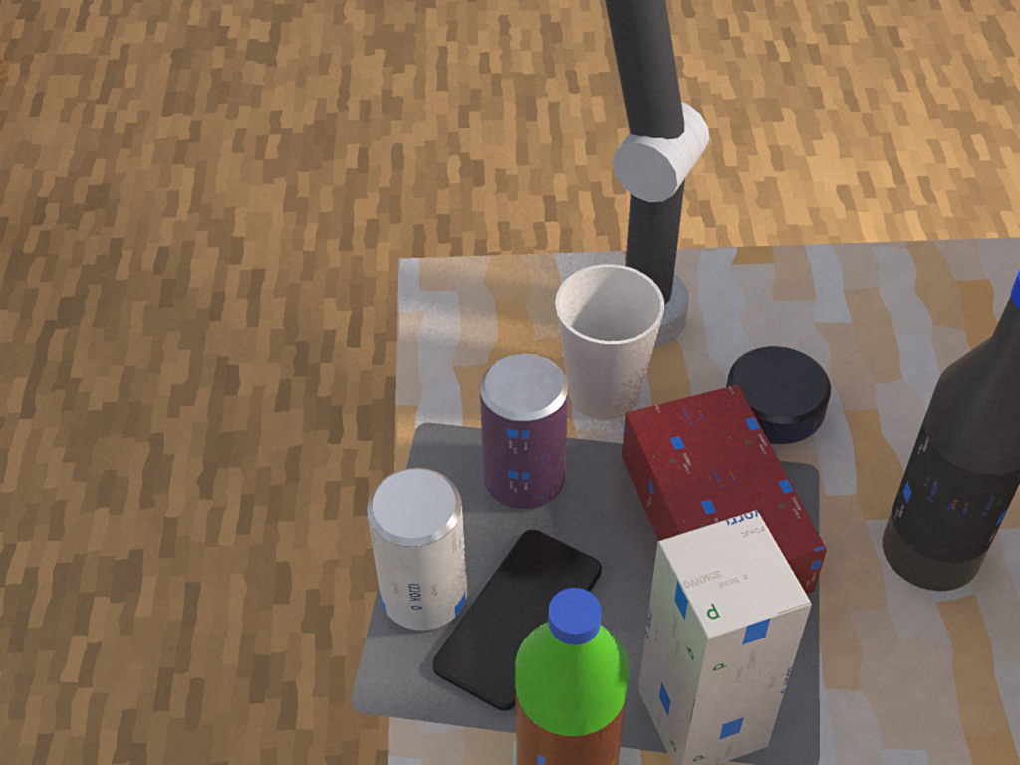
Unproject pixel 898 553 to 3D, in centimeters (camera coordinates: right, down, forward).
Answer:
(29.5, 13.0, 103.0)

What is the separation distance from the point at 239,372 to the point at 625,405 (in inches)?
43.13

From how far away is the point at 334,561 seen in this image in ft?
6.158

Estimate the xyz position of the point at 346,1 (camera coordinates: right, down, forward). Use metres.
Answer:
(-0.329, -0.765, 2.727)

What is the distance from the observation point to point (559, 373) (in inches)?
40.07

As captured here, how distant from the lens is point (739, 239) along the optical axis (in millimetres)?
2276

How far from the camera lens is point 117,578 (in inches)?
73.35

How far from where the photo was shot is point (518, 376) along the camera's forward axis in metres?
1.016

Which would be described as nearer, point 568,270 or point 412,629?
point 412,629

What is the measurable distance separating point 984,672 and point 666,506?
259 mm

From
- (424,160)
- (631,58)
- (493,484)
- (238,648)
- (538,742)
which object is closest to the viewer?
(538,742)

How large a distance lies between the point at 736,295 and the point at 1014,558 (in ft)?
1.109

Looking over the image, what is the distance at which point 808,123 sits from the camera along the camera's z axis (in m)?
2.469

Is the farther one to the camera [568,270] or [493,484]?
[568,270]

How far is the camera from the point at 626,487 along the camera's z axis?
3.606 ft

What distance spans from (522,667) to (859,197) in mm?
1707

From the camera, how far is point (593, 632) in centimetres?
77.0
